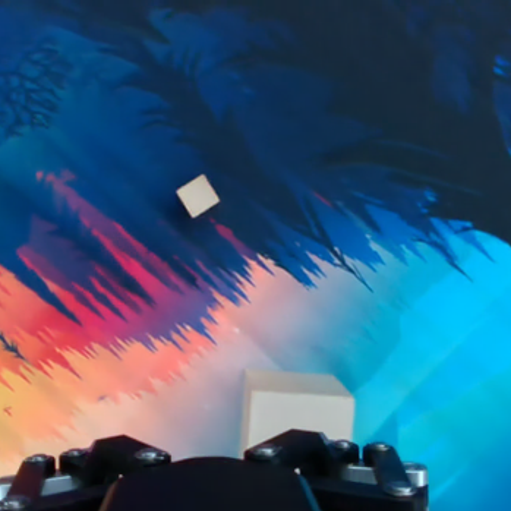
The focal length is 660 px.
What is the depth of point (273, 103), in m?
0.43
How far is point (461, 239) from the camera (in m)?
0.44
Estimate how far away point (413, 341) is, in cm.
44.1
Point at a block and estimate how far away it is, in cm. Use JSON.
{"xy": [302, 401], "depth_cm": 38.0}
